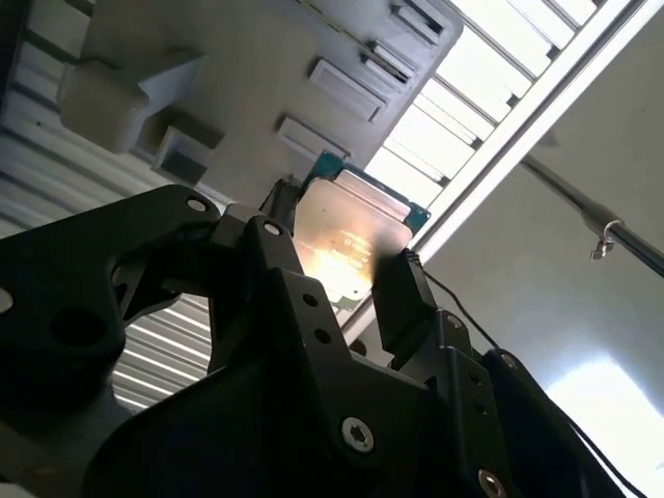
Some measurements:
> Is the separation between the spot at pixel column 537, row 240 and the camera under 23 inches? Answer yes or no.
no
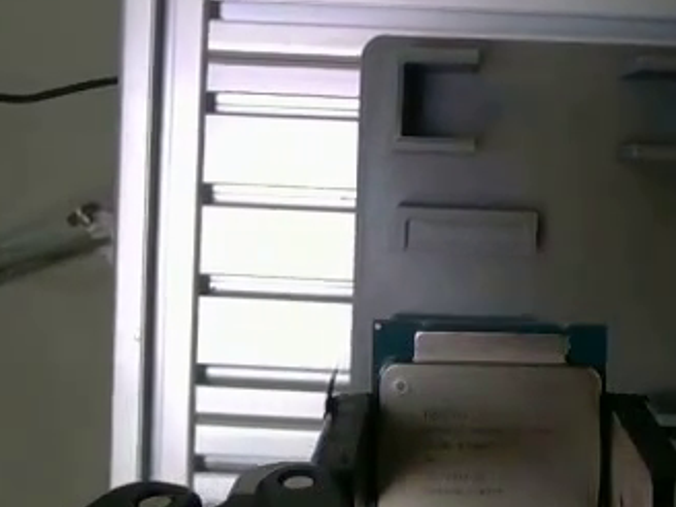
> Is the separation between the spot at pixel column 186, row 118 and the camera under 7 inches? Answer yes or no.
no
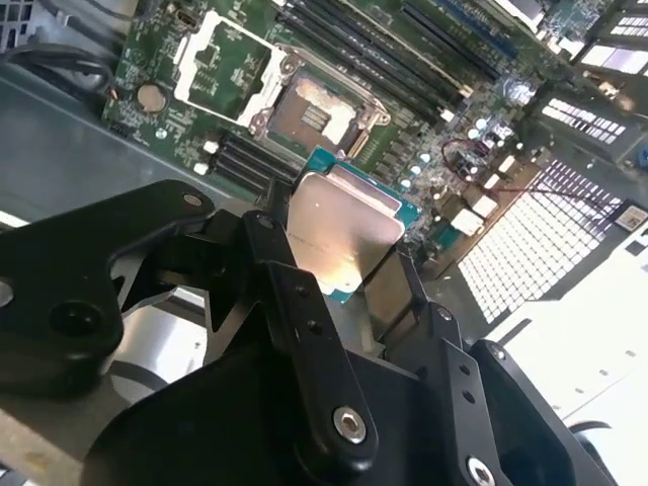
> Is the separation between the spot at pixel column 366, row 60 and the camera under 5 inches? Answer yes or no.
no
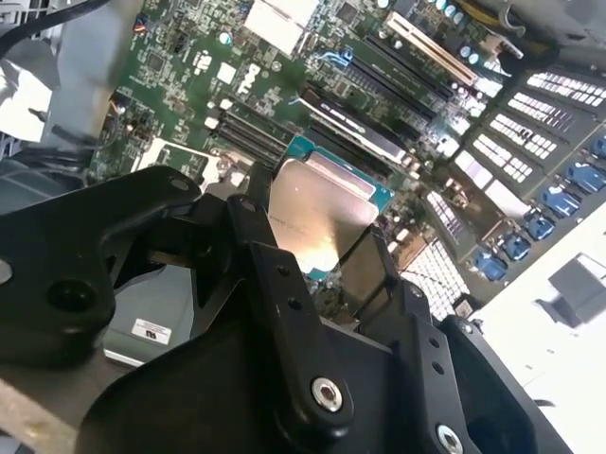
> Is the separation between the spot at pixel column 591, row 350 and the camera under 50 inches? Answer yes or no.
yes
